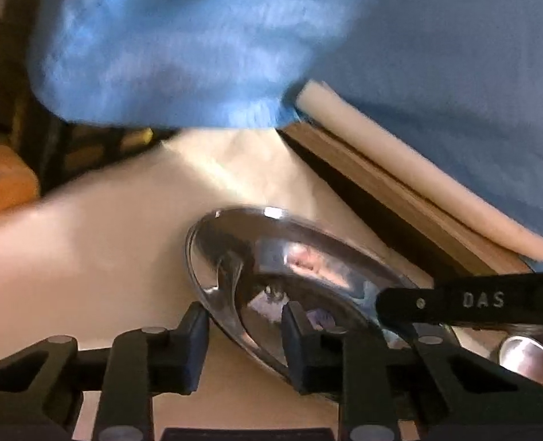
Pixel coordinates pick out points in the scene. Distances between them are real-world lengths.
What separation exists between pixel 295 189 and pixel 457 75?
0.14 m

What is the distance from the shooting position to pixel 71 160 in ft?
0.64

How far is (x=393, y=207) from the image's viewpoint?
270mm

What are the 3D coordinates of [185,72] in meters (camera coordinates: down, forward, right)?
(-0.068, 0.187, -0.039)

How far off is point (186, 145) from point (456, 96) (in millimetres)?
184

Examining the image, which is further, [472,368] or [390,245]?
[390,245]

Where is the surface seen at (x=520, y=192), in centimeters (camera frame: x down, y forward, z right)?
(-2.0, 29.7, 19.5)

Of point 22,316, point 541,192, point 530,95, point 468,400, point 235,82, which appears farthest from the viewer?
point 541,192

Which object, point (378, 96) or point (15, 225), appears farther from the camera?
point (378, 96)

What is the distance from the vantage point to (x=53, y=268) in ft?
0.45

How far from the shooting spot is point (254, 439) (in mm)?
62

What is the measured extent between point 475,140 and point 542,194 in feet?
0.26

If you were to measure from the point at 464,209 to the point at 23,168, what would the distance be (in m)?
0.26

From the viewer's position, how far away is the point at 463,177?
11.71 inches

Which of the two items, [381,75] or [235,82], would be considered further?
[381,75]

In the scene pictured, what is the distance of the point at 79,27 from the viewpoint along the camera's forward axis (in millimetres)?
124

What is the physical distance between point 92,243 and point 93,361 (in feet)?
0.27

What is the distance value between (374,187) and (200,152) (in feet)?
0.37

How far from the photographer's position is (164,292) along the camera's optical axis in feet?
0.57

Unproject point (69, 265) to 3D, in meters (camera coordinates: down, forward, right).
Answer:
(0.017, 0.145, -0.073)

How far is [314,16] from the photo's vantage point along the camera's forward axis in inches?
8.69

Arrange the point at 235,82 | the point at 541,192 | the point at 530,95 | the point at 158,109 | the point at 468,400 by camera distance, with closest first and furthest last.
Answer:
the point at 468,400 → the point at 158,109 → the point at 235,82 → the point at 530,95 → the point at 541,192

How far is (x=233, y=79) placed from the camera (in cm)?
21.8
